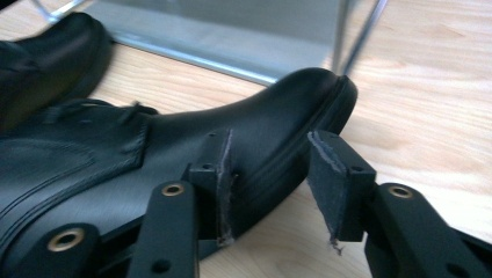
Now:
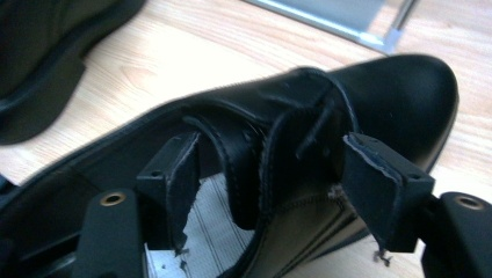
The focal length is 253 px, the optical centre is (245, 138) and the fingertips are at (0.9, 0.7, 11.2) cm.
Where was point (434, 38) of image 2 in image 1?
[385, 80]
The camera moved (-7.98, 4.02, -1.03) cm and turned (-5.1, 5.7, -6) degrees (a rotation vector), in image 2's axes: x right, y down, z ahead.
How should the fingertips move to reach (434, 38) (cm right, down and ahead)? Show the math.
In image 1: (385, 80)
Lens distortion: small
Corrected for the turn = (385, 80) rotated by (5.1, -5.7, 6) degrees = (363, 73)
Shift in x = 363 - 434 = -71 px
Pixels from centre = 363 - 245 = 118 px
Depth = (focal length · move right - pixels from centre · move ahead) / shift = (253 · (-7.98) - 118 · (-1.03)) / (-71) = (-2018.94 - (-121.54)) / (-71) = -1897.4 / (-71) = 26.7 cm
Right of the camera ≈ 20.1 cm
Down from the camera ≈ -10.7 cm
Offset = (right, down, depth) - fingertips = (20.1, -10.7, 26.7) - (0.9, 0.7, 11.2) = (19.2, -11.4, 15.5) cm
Between the fingers? no
